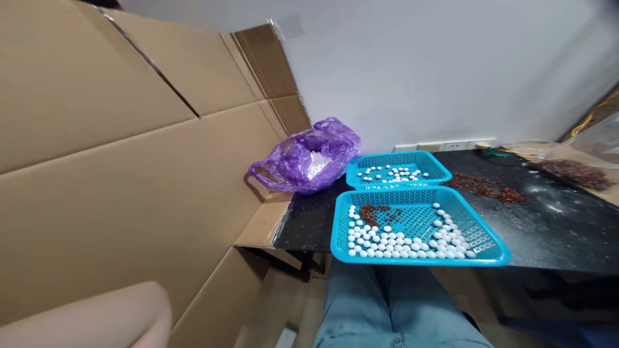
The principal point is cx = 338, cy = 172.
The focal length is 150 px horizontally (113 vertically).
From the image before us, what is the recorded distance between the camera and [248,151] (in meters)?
0.475

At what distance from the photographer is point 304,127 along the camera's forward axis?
0.598 meters

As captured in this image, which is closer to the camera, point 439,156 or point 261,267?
point 261,267

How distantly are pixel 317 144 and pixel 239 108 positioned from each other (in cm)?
28.7

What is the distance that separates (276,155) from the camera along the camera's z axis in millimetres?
515

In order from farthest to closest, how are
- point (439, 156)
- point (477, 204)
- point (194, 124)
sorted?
point (439, 156)
point (477, 204)
point (194, 124)

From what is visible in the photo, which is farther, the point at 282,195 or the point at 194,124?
the point at 282,195

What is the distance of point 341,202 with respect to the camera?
0.395m

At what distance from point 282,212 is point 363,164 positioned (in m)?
0.352

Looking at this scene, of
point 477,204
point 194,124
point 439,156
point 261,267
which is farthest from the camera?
point 439,156

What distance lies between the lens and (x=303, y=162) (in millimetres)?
487

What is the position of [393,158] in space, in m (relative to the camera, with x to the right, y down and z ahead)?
(0.207, -0.072, 0.580)

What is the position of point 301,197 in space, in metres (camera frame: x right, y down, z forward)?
(-0.124, 0.108, 0.518)

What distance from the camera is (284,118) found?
1.910ft

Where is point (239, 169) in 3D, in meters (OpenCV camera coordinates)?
(-0.280, -0.014, 0.442)

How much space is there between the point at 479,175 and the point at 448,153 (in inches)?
7.34

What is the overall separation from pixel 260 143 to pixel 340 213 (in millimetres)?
412

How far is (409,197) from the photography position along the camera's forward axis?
1.344ft

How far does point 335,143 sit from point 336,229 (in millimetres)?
394

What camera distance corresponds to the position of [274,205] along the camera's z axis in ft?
1.654

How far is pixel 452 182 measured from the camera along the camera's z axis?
461 mm

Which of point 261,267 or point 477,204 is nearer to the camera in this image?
point 477,204

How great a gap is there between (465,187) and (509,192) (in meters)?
0.090
